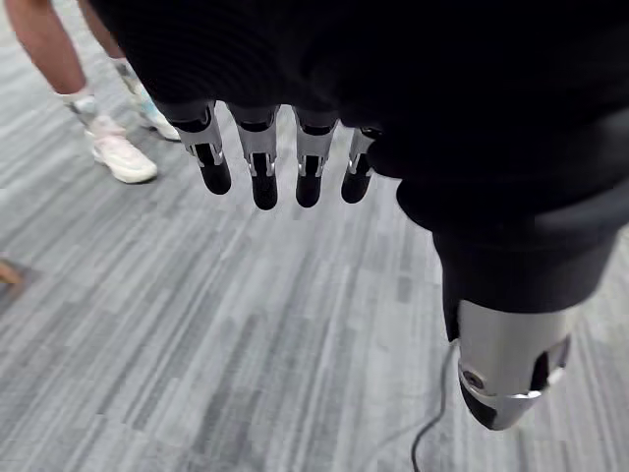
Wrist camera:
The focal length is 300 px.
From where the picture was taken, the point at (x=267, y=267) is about 73.2 cm away.
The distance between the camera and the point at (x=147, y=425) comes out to 52.1 cm.
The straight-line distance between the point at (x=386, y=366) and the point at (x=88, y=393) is 56.5 cm.
